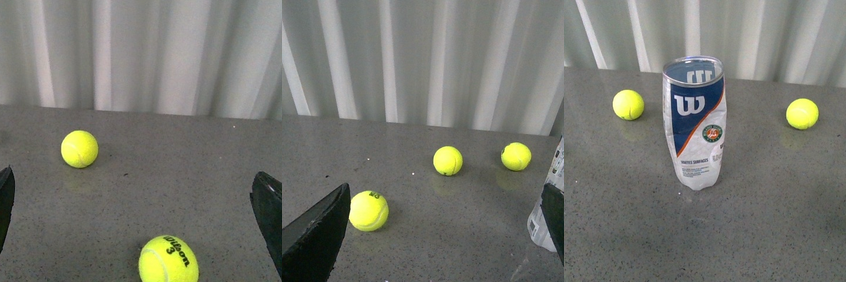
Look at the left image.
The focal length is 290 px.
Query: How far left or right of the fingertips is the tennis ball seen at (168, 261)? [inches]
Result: right by 2.4 inches
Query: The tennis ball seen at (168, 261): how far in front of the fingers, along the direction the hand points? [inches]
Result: 4.3 inches
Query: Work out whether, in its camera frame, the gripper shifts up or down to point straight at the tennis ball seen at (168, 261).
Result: down
